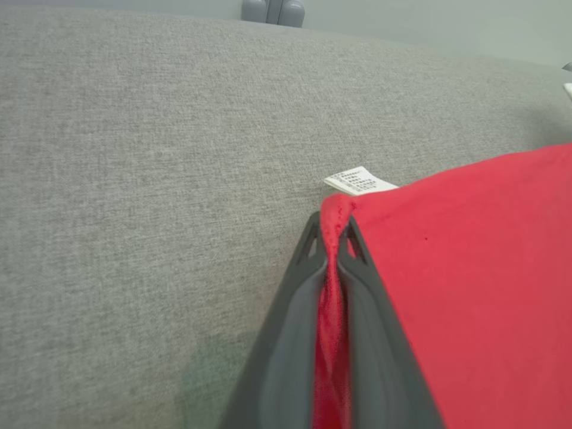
From where the picture was taken, point (33,207) is about thirteen centimetres away.
From the camera's viewpoint, the closer of point (428,170) and point (256,323) is point (256,323).
Of point (378,173) and point (63,290), the lower depth value goes to point (63,290).
